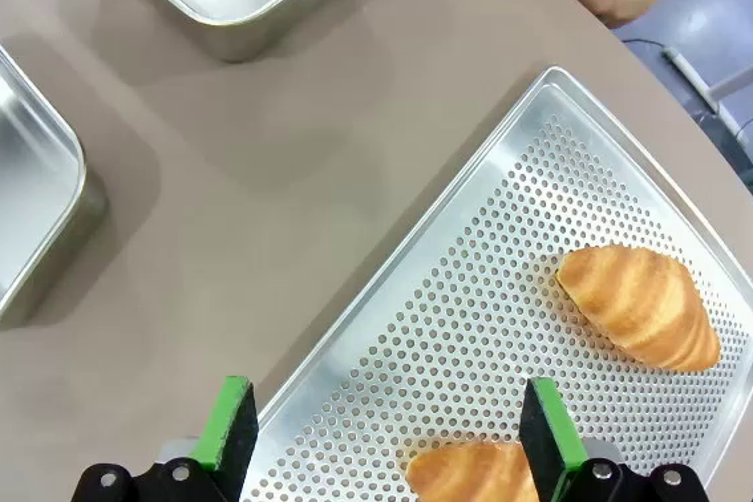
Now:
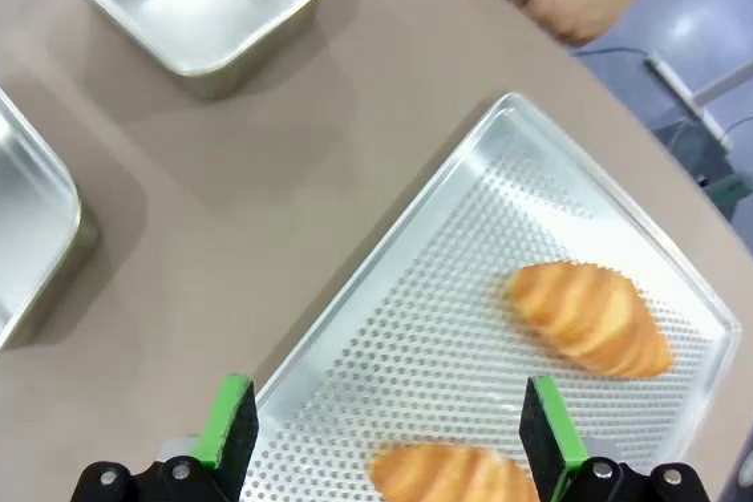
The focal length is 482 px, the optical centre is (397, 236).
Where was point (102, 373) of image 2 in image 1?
[106, 362]
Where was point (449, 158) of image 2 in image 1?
[492, 133]
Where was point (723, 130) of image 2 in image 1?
[739, 125]
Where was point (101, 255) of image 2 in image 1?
[108, 230]
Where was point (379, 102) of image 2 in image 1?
[417, 70]
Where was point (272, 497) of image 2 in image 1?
[297, 499]
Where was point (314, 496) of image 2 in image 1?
[343, 498]
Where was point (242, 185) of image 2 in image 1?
[267, 154]
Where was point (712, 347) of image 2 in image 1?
[752, 341]
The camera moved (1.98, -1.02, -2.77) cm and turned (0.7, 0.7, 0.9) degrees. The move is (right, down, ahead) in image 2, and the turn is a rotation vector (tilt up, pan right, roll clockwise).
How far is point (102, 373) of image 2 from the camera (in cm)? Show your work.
Match in image 1: (106, 362)
Lens distortion: too large to triangulate
Depth by eye: about 25.5 cm
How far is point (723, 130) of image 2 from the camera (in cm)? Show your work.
Match in image 1: (739, 125)
Lens distortion: too large to triangulate
Depth by eye: about 159.8 cm
